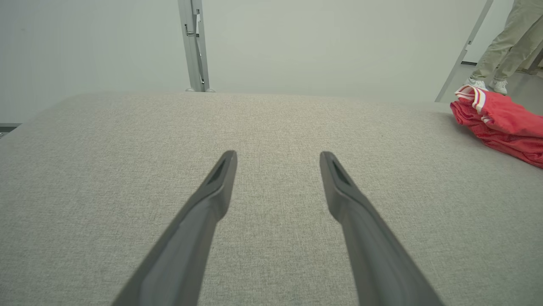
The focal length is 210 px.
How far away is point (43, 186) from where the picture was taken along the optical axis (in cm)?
22.6

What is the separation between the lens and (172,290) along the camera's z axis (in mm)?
52

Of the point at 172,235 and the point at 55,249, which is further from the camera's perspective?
the point at 55,249

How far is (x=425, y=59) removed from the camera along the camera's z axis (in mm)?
726

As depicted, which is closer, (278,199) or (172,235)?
(172,235)

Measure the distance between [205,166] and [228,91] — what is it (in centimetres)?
57.5

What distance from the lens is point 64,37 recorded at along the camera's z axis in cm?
59.8

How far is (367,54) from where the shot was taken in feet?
2.332

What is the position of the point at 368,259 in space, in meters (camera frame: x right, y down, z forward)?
(0.030, 0.034, 0.061)

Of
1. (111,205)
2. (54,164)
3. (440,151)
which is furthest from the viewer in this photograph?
(440,151)

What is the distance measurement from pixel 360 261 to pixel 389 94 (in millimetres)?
903

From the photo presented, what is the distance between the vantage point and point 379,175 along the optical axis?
0.269m

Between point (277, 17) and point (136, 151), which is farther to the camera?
point (277, 17)

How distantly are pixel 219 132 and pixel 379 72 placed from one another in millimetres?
695

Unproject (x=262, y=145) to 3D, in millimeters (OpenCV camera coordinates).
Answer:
(-11, -2, 298)

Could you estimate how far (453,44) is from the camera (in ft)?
2.280

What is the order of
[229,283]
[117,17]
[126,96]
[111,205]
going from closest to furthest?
[229,283] < [111,205] < [126,96] < [117,17]

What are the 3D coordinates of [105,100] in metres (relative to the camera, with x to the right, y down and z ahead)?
(-0.325, -0.091, 0.397)

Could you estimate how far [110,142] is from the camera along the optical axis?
0.950 ft

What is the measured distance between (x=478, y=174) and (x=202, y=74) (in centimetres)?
76.6

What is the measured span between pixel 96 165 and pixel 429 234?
15.70 inches

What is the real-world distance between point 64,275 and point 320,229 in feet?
0.775

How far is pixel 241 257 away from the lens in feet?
0.619
